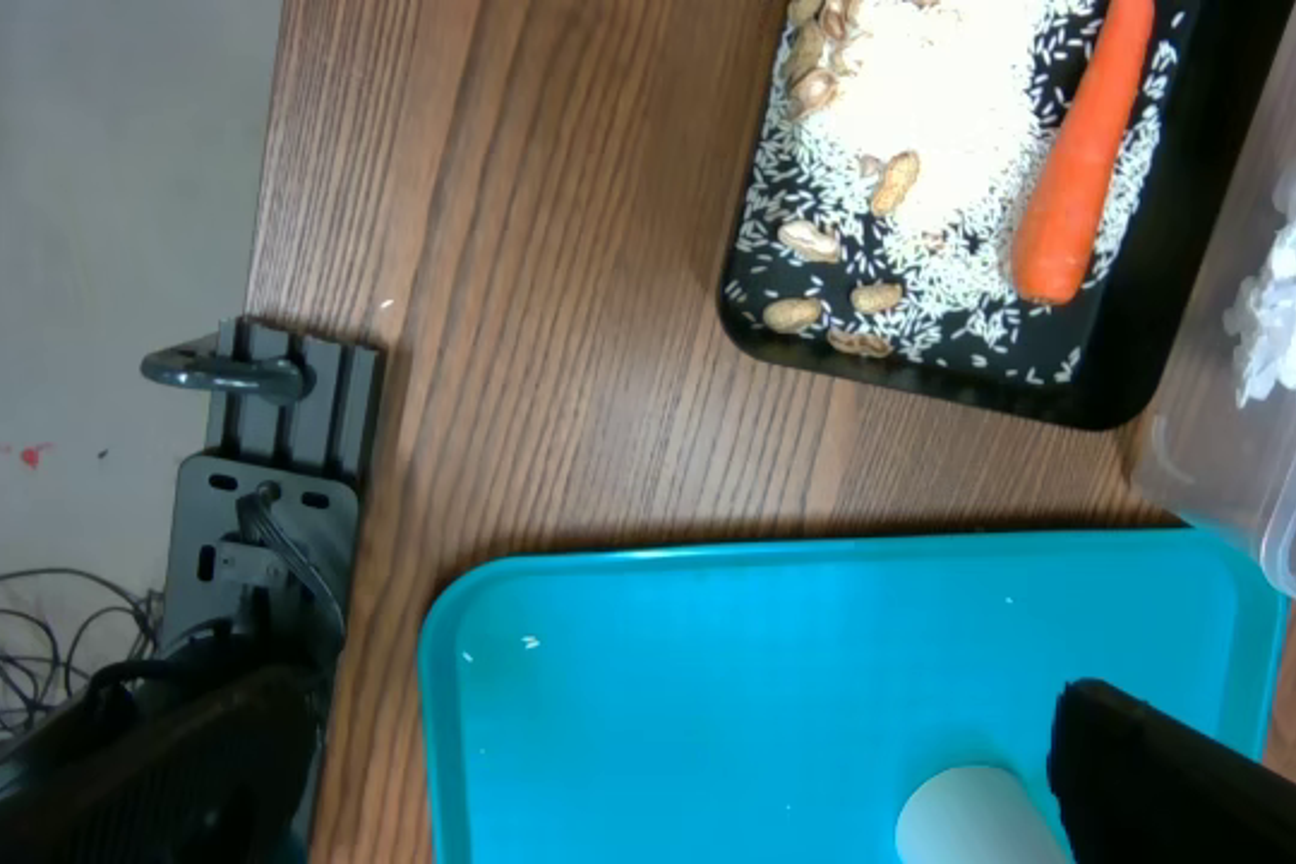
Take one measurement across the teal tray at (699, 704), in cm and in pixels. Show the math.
Physical size ≈ 41.6 cm
Edges: (425, 717), (1272, 687)
Apparent size = √((1272 - 425)² + (717 - 687)²) = 848 px
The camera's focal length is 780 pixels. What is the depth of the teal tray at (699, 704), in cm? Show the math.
Depth = focal length × physical size / apparent size = 780 × 41.6 / 848 = 38.3 cm
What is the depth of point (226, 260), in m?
1.057
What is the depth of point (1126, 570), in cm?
37.9
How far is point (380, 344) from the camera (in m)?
0.323
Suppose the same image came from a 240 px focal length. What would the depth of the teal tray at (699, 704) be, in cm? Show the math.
Depth = focal length × physical size / apparent size = 240 × 41.6 / 848 = 11.8 cm
